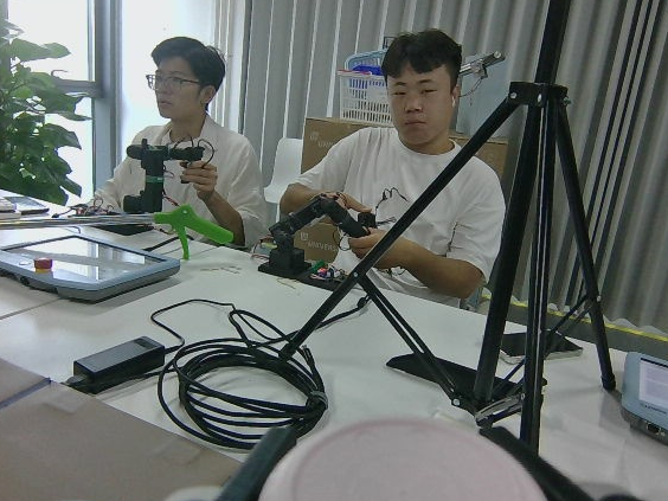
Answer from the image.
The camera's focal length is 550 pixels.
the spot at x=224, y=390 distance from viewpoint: 72.0 centimetres
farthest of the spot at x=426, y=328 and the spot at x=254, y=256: the spot at x=254, y=256
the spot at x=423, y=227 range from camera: 146.5 centimetres
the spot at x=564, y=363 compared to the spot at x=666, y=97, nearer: the spot at x=564, y=363
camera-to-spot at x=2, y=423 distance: 49.0 centimetres
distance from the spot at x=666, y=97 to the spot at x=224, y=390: 289.3 centimetres
